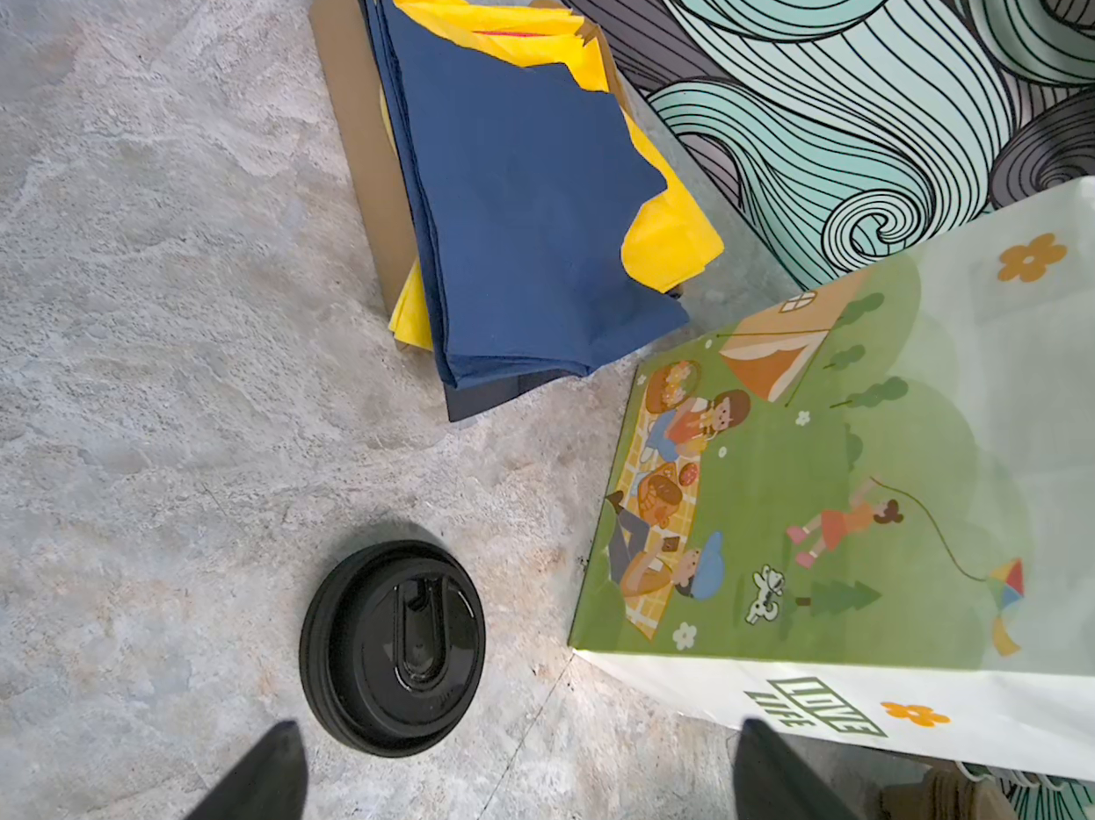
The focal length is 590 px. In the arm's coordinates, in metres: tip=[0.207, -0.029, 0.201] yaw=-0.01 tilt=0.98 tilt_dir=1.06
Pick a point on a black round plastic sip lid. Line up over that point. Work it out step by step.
Black round plastic sip lid: at (395, 626)
Going straight down, the gripper lands at: (232, 680)
Error right in the picture ≈ 0.058 m
Error up in the picture ≈ 0.020 m
Picture right, in the arm's axes = (cos(yaw), sin(yaw)) = (cos(-0.01), sin(-0.01)) = (1.000, -0.010)
Picture up, in the arm's axes = (-sin(yaw), cos(yaw)) = (0.010, 1.000)
Move = error right × picture right + error up × picture up = 0.058 × (1.000, -0.010) + 0.020 × (0.010, 1.000) = (0.058, 0.019) m
New position = tip + move = (0.207, -0.029) + (0.058, 0.019) = (0.265, -0.010) m
Distance to move = √(0.058² + 0.019²) = 0.061 m
Lined up already (within 0.02 m)? 0.061 ≥ 0.02, so no
